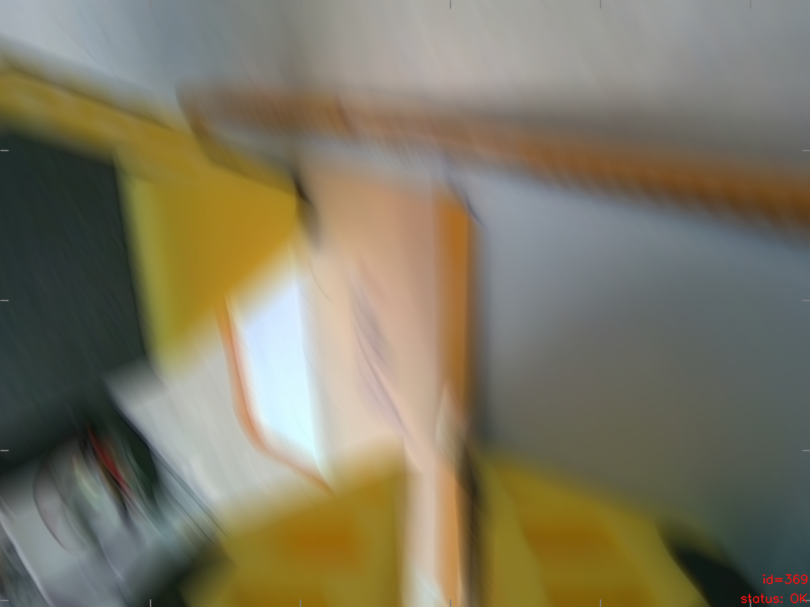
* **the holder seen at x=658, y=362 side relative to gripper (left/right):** right
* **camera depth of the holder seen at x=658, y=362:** 2.6 in
